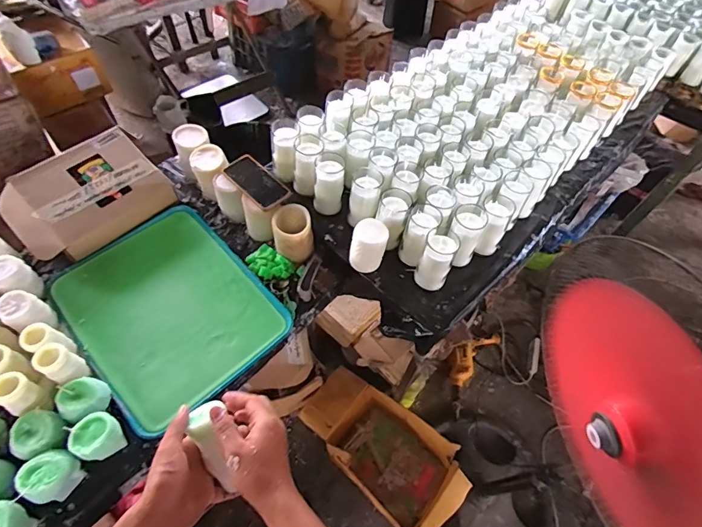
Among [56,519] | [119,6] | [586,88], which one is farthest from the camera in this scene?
[119,6]

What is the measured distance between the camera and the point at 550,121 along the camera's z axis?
1027 mm

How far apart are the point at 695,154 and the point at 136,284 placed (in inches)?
65.31

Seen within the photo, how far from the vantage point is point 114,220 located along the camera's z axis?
3.057 feet

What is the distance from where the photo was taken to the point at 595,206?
1.43 meters

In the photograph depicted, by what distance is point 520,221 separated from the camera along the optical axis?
3.309 ft

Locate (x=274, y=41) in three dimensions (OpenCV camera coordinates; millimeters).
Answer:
(-418, -1217, 2352)

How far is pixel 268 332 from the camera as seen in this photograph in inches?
33.82

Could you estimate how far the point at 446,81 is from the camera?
109.9cm

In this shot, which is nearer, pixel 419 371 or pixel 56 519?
pixel 56 519

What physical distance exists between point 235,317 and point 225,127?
108.8 cm

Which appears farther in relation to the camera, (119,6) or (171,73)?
(171,73)

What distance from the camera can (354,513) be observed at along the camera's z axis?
130.5cm

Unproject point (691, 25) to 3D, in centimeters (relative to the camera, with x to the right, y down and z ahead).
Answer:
(103.1, -71.9, 125.9)

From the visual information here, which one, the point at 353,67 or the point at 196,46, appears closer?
the point at 353,67

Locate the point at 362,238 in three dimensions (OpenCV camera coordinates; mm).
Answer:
(23, -49, 842)

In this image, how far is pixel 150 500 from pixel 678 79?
1698 mm

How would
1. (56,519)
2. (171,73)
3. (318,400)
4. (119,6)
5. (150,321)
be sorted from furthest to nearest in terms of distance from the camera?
(171,73) > (119,6) > (318,400) > (150,321) > (56,519)

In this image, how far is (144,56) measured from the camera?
1947 mm

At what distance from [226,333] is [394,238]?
1.307 feet

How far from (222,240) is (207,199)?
0.438 ft

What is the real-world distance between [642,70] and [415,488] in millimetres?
1370

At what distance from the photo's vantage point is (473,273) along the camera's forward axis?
0.93 meters
